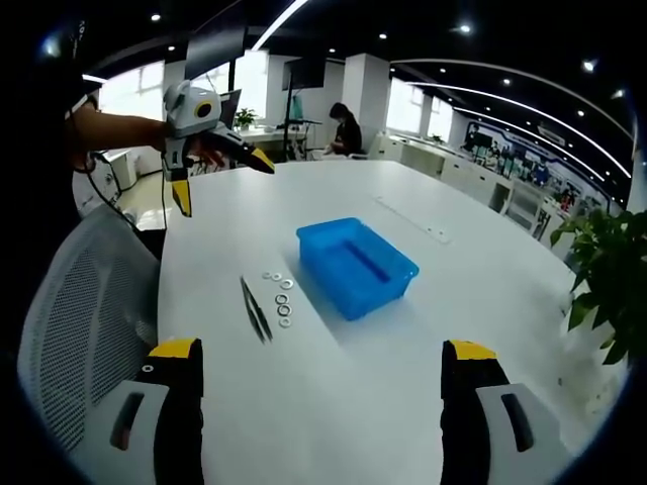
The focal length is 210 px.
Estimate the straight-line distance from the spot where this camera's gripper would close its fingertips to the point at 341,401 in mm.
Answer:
111

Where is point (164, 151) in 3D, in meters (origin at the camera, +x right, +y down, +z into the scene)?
(-0.242, -0.143, 0.227)

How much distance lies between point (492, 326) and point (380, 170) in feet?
2.831

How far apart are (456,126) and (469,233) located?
667.7 centimetres

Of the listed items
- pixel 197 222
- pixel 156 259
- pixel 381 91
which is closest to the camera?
pixel 156 259

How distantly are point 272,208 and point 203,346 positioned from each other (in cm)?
37.3

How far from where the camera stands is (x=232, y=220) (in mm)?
451

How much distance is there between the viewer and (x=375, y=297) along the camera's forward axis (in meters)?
0.252

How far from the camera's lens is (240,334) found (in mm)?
230

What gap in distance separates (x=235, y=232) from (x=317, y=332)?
27.5cm

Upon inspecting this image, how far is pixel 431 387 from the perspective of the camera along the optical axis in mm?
187

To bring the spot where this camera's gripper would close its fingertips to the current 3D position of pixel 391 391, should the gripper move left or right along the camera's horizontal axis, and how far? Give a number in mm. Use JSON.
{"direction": "right", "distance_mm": 68}

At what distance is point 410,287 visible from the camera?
1.079 ft

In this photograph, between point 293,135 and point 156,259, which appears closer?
point 156,259

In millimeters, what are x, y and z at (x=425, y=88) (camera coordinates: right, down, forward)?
(2692, -4311, 4178)

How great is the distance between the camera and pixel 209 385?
0.167 m

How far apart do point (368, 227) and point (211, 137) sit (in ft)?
0.980

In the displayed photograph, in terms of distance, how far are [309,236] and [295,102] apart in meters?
2.003

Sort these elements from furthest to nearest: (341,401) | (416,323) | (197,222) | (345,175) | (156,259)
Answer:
(345,175) → (197,222) → (156,259) → (416,323) → (341,401)

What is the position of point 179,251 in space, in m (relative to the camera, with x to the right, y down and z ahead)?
(-0.283, 0.009, 0.342)

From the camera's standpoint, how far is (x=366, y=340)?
0.804 feet

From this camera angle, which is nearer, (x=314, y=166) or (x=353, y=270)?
(x=353, y=270)

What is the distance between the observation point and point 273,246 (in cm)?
38.7

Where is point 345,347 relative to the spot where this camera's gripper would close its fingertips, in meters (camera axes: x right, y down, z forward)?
(0.018, 0.058, 0.109)

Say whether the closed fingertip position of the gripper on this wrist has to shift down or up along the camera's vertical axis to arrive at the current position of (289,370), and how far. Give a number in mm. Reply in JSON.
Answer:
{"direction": "down", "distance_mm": 73}

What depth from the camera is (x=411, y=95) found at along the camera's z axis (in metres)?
4.241

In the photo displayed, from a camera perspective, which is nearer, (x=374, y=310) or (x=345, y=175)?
(x=374, y=310)
